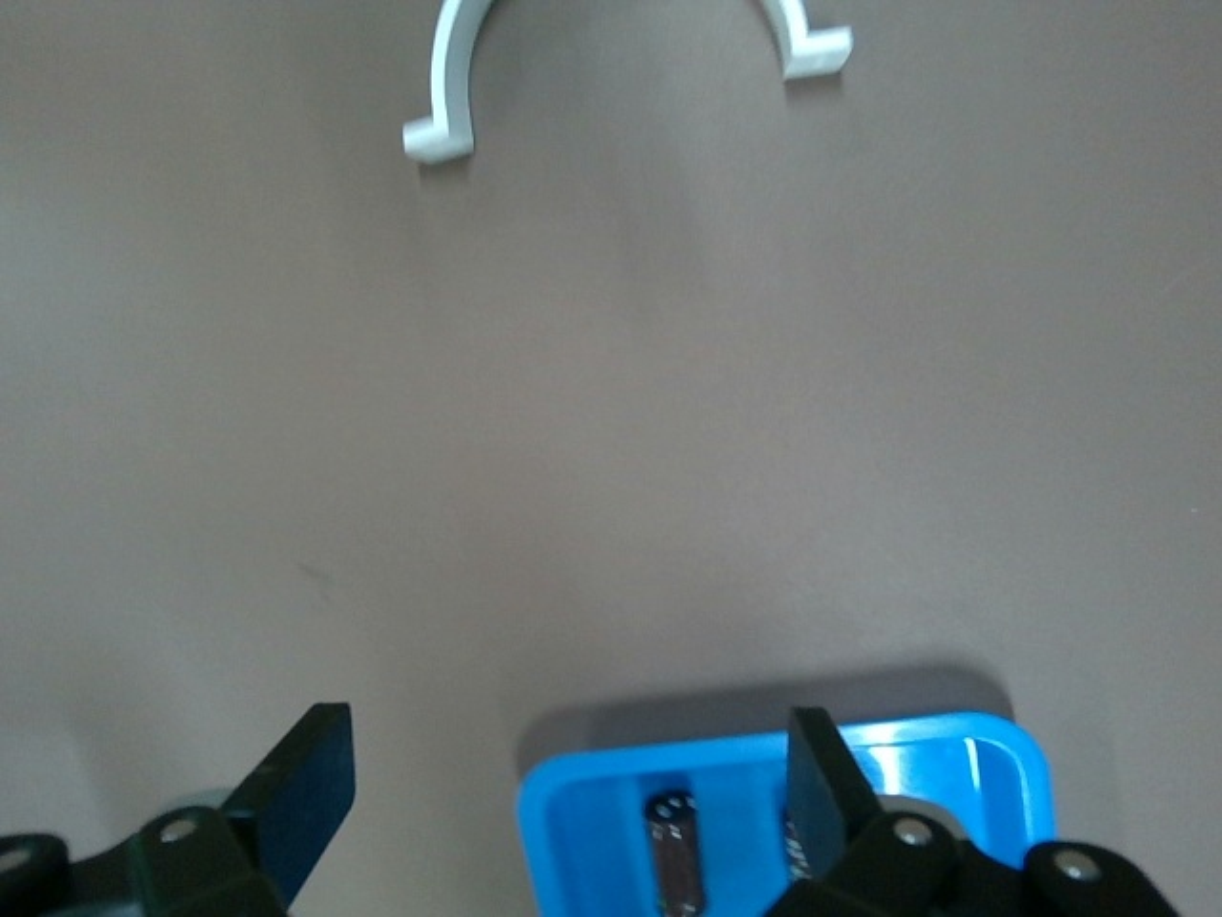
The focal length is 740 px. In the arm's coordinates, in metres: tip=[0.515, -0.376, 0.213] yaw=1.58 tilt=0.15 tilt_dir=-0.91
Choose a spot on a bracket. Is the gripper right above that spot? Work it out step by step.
Bracket: pixel (459, 79)
Where the gripper would land: (647, 512)
Gap right in the image: about -0.084 m
Gap up in the image: about 0.208 m
Image right, in the arm's axes = (cos(yaw), sin(yaw)) = (cos(1.58), sin(1.58)) = (-0.009, 1.000)
Image up, in the arm's axes = (-sin(yaw), cos(yaw)) = (-1.000, -0.009)
Move = gap right * image right + gap up * image up = -0.084 * (-0.009, 1.000) + 0.208 * (-1.000, -0.009) = (-0.207, -0.086) m
Goal = tip + move = (0.515, -0.376) + (-0.207, -0.086) = (0.308, -0.462) m
Distance to move = sqrt((-0.207)^2 + (-0.086)^2) = 0.224 m
Lined up (within 0.02 m)? 0.224 >= 0.02, so no
